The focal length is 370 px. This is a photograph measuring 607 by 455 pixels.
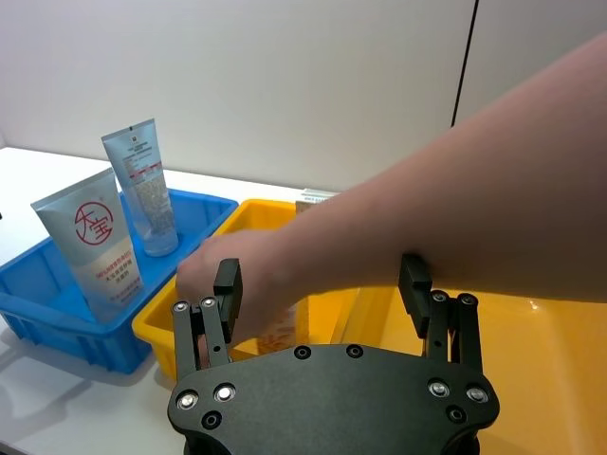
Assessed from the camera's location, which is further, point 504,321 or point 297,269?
point 504,321

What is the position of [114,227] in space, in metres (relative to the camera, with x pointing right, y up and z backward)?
(-0.165, 0.000, -0.320)

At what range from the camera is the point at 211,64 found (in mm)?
528

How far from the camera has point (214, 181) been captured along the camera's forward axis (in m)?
0.62

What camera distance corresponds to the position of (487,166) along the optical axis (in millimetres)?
103

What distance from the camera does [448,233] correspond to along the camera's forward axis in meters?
0.12

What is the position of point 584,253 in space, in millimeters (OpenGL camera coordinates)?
(70, -7, -93)

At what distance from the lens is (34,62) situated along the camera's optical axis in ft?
2.08

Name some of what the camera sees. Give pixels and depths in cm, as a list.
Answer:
- forearm [455, 190]: 11.2 cm

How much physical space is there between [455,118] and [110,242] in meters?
0.40

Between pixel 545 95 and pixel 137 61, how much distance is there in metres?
0.61

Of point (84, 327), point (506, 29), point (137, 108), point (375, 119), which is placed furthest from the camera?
point (137, 108)

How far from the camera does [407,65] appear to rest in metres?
0.44

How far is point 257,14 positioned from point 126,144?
23.9 cm

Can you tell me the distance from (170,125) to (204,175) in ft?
0.32

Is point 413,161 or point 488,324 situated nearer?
point 413,161

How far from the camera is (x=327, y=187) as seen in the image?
0.57 m

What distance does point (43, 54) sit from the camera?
618 millimetres
